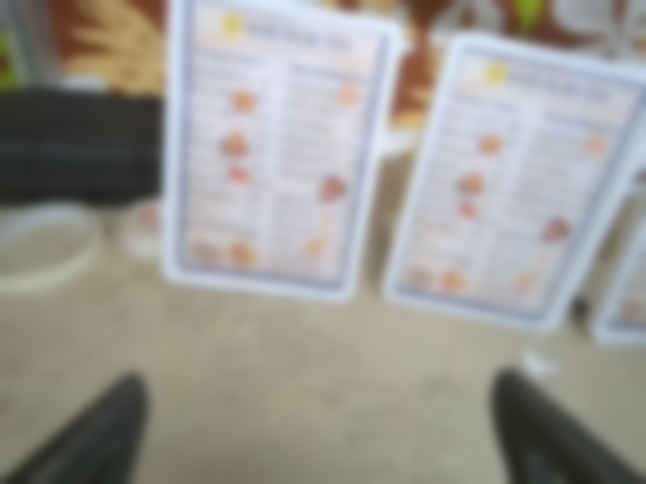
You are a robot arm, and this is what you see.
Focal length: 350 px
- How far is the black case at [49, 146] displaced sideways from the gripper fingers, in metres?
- 0.246 m to the left, more or less.
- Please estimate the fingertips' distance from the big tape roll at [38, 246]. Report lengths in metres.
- The big tape roll at [38, 246] is 0.330 m away.
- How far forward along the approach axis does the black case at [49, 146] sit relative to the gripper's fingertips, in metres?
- Approx. 0.240 m.
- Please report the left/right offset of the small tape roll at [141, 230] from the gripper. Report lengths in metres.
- Around 0.164 m to the left.
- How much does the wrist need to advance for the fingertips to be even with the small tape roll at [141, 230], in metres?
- 0.210 m forward.
